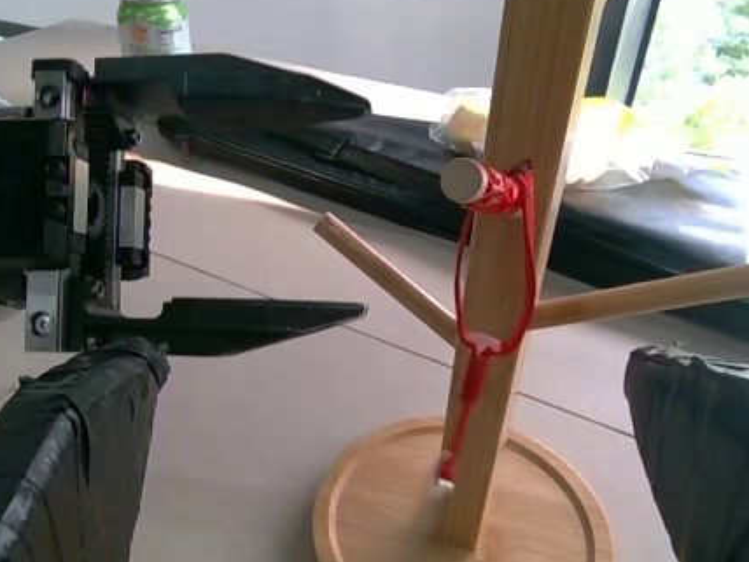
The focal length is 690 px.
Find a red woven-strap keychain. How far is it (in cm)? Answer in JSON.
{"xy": [510, 191], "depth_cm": 18.5}
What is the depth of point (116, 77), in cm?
18.4
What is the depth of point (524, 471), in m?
0.32
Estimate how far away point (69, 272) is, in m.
0.18
